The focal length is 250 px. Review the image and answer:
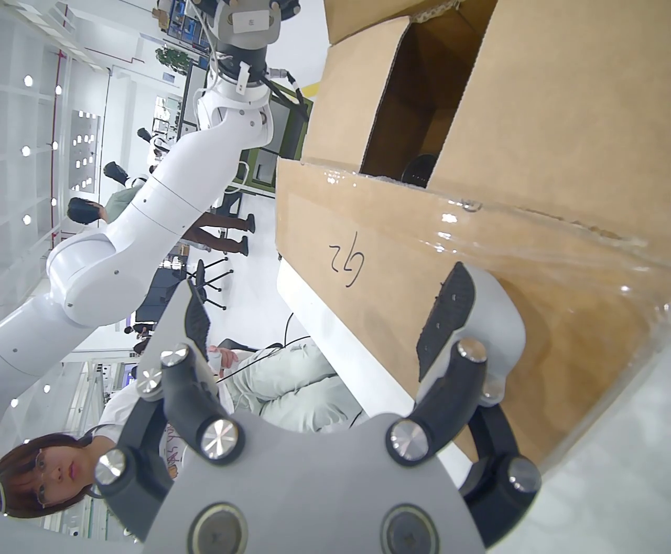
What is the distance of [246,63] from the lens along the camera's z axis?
0.277 m

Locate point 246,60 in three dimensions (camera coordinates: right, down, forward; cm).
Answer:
(-8.9, -24.0, 27.6)

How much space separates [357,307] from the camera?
185 mm

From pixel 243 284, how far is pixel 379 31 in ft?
9.469

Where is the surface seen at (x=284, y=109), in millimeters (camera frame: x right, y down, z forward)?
(-284, -1141, 1752)

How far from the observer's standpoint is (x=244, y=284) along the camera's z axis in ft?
9.338

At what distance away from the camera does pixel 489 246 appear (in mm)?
98

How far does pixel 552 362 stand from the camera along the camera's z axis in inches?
3.20

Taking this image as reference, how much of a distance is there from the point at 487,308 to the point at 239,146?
368 millimetres

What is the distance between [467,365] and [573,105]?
0.102 metres

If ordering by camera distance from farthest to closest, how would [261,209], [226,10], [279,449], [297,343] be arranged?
[261,209] > [297,343] > [226,10] > [279,449]

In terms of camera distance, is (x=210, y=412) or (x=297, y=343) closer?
(x=210, y=412)

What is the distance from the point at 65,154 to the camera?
4.743 m

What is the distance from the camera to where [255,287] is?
2.588 metres

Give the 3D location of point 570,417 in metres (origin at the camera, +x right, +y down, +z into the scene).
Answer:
(0.085, 0.051, 0.077)

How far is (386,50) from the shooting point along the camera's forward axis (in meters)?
0.174

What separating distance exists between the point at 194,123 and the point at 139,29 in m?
5.400

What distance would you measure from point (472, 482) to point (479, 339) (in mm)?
39

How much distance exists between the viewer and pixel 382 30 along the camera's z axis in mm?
179

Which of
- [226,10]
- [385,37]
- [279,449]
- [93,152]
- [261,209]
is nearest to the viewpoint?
[279,449]

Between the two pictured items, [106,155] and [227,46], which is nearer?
[227,46]

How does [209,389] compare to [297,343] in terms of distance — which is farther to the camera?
[297,343]

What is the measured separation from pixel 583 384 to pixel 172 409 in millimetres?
126
